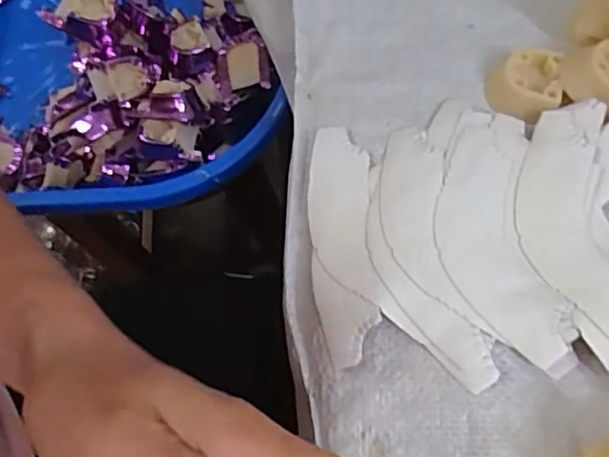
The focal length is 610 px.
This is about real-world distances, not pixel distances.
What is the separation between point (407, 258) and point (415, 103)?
8.9cm

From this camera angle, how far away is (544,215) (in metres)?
0.272

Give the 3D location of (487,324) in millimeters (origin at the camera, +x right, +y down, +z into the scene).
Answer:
(79, 41, 254)

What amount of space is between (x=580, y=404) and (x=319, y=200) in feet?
0.487

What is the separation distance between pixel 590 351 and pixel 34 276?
22.4 cm

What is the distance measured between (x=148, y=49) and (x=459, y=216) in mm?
315

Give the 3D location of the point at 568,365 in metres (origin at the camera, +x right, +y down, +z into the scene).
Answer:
(0.112, 0.058, 0.249)

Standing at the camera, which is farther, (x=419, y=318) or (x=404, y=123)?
(x=404, y=123)

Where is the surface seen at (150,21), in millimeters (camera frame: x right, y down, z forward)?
(-116, -157, 477)

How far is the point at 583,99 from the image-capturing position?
284mm

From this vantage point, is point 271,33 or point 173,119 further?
point 173,119

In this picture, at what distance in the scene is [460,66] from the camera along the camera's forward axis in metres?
0.323

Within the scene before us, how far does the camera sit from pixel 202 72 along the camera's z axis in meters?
0.490

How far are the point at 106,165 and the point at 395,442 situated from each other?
0.347m

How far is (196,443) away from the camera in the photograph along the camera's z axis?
0.580 feet

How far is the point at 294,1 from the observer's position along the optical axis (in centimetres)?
34.1

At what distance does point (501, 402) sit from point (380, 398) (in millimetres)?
51

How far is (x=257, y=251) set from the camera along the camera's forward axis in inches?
29.90

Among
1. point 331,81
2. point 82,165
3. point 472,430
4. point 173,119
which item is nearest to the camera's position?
point 472,430

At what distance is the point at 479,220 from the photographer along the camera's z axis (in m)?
0.272

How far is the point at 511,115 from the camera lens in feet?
0.983

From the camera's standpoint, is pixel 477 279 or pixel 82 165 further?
pixel 82 165

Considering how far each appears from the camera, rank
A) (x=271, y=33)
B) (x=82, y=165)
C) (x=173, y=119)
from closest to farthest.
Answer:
(x=271, y=33) → (x=173, y=119) → (x=82, y=165)
